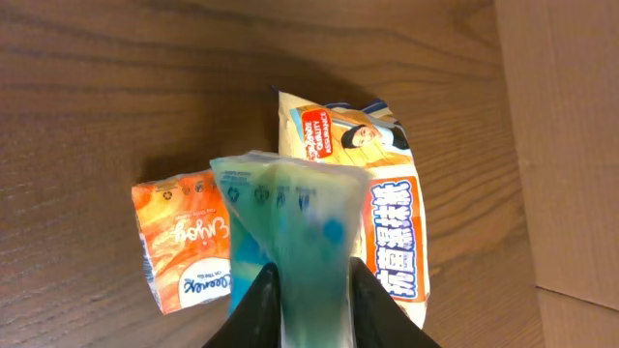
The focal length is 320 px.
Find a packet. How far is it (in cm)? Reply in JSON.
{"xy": [181, 213], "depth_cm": 17.8}
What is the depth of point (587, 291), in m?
0.347
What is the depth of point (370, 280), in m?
0.077
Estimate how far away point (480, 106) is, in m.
0.346
